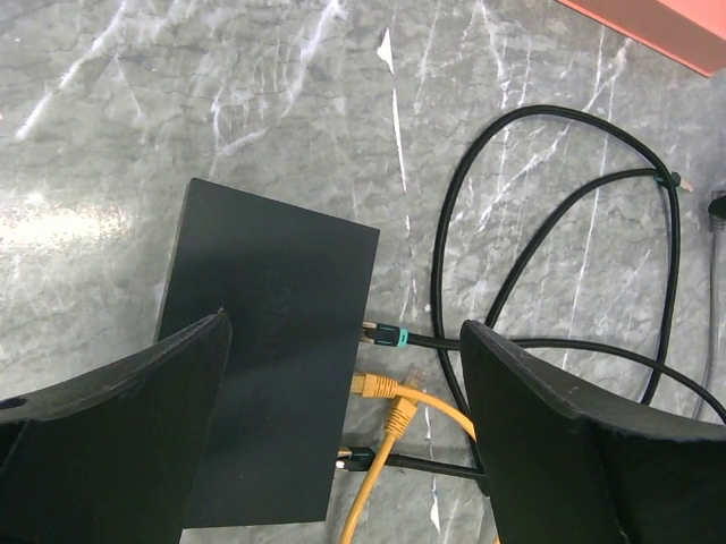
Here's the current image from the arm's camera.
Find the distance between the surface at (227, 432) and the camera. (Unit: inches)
Depth: 8.2 in.
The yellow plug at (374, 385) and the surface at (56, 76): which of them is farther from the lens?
The farther one is the yellow plug at (374, 385).
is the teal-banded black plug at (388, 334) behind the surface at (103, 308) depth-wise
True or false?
true
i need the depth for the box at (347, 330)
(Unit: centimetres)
It's about 23.5 cm away.
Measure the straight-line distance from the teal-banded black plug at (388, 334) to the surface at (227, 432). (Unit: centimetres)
Approximately 10.0 cm.
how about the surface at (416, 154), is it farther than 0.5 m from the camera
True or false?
false
